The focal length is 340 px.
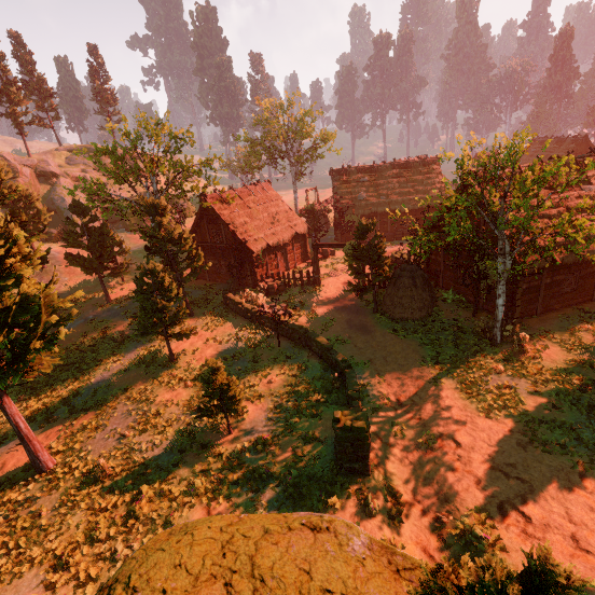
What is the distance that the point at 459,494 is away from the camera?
10.9 metres

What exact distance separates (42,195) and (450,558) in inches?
2342

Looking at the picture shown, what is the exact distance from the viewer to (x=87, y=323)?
91.7 feet

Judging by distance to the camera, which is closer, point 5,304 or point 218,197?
point 5,304

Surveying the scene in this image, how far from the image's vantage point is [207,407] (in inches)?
527

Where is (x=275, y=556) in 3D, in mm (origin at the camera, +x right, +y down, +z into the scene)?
(-348, 4108, 5448)

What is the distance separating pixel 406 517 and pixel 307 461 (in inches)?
148

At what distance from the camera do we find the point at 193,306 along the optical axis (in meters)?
27.4

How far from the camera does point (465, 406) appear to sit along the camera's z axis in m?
14.3

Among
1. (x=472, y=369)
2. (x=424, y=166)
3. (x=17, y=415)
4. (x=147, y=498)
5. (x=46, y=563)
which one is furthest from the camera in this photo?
(x=424, y=166)

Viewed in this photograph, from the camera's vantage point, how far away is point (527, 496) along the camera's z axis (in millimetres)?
10489

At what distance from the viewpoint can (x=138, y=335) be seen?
58.7 feet

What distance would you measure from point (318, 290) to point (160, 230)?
1226 cm

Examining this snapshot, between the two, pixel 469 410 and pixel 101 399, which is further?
pixel 101 399

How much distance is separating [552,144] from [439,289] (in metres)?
40.3

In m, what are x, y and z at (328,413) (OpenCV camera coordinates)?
(1.34, 5.01, 14.89)

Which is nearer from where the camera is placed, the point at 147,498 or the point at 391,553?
the point at 391,553

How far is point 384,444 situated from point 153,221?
20.0 metres

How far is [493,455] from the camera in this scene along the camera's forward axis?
39.3 ft

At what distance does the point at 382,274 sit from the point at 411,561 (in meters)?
16.4

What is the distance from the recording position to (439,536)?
1013 cm

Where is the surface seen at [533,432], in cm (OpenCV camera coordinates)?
(867, 497, 1257)

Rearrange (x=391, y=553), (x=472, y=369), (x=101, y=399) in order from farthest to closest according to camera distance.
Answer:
(x=101, y=399)
(x=472, y=369)
(x=391, y=553)
